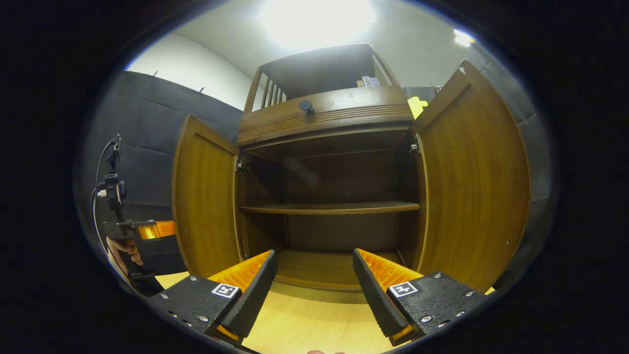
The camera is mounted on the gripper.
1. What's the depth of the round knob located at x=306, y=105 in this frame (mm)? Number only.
368
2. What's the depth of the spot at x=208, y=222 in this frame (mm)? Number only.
309
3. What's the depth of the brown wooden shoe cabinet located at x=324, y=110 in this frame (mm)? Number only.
390
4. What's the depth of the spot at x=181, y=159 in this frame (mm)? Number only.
234
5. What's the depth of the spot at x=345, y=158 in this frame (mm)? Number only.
700
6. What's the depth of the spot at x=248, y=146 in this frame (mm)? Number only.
475
